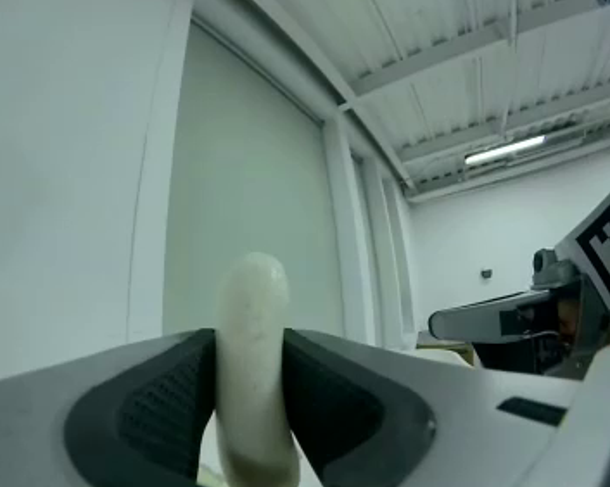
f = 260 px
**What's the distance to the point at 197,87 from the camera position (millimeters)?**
1003

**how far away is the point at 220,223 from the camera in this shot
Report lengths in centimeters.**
103.2

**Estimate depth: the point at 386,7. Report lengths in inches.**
55.3

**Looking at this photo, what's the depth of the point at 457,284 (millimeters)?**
4103

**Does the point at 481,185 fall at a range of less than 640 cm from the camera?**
yes

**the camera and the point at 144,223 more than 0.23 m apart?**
yes

